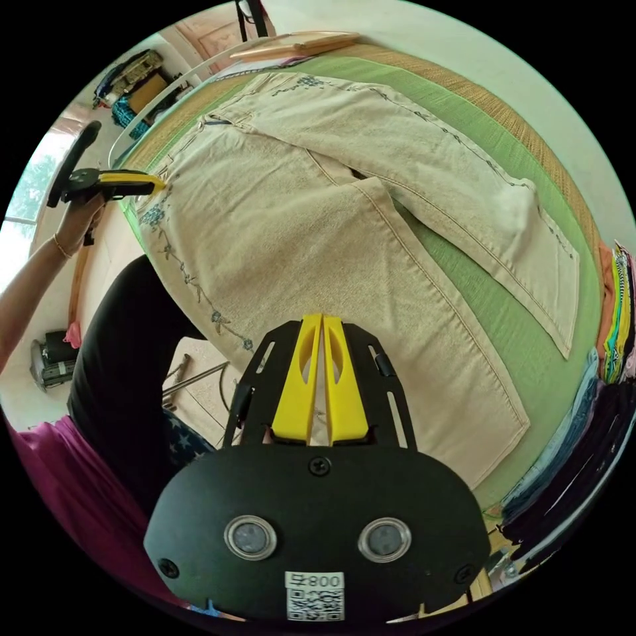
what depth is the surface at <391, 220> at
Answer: The surface at <391, 220> sits about 16.0 cm away.
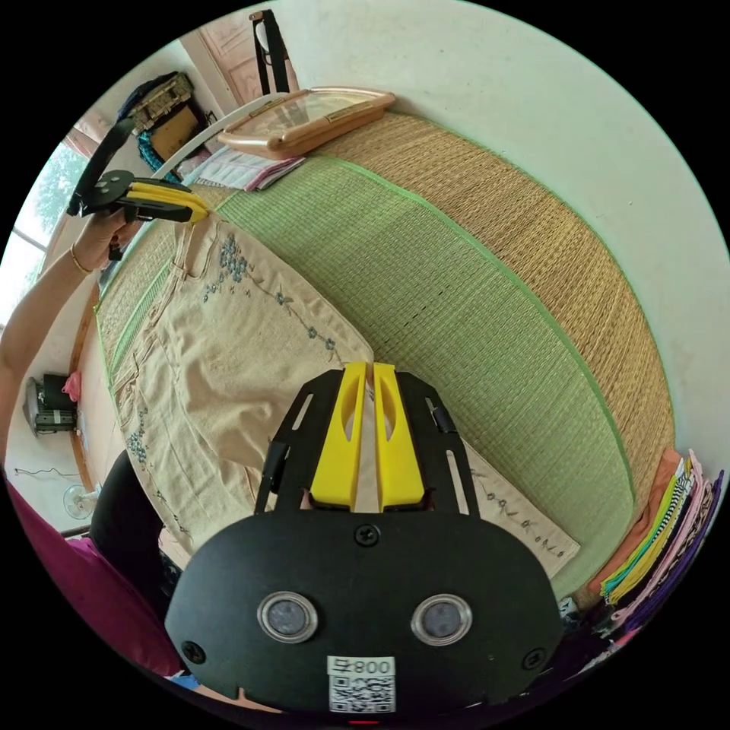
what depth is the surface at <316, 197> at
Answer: The surface at <316, 197> sits about 24.8 cm away.
